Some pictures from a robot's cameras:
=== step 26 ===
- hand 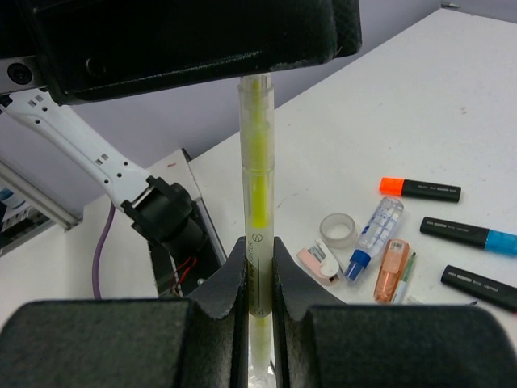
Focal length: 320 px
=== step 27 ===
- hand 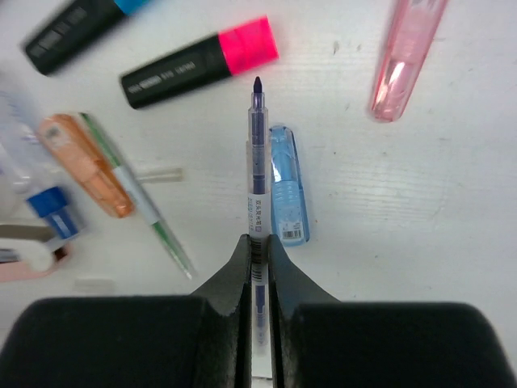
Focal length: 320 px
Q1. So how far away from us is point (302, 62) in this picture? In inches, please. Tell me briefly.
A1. Close to 8.2 inches.

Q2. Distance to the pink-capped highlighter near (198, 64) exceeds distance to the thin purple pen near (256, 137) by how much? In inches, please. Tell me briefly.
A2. The pink-capped highlighter near (198, 64) is 3.0 inches farther back.

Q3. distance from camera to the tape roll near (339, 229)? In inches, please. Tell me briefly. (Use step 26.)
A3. Roughly 18.3 inches.

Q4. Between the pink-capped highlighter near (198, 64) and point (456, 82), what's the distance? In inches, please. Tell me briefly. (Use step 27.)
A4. Just about 6.6 inches.

